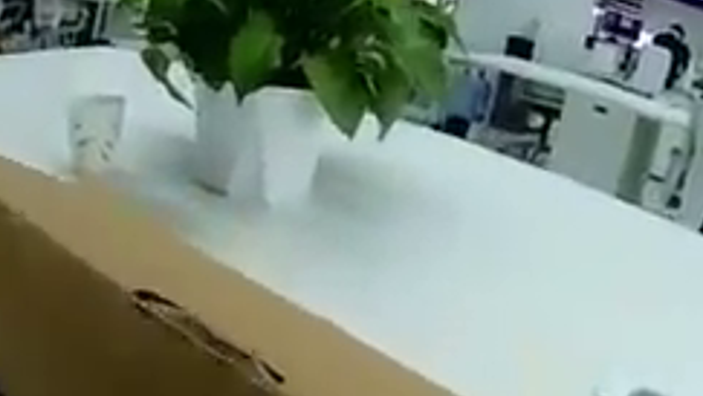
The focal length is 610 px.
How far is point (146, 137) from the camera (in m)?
0.82
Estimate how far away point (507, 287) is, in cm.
55.1
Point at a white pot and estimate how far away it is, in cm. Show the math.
Location: (261, 143)
Opposite edges: (196, 143), (318, 147)
Size in the image = √((318 − 196)² + (147 − 143)²) = 122 px
True size ≈ 13.3 cm
Depth = focal length × true size / size in the image = 610 × 13.3 / 122 = 66.5 cm
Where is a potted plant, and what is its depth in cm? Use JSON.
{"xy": [302, 27], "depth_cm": 54.4}
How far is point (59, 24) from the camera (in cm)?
532.5
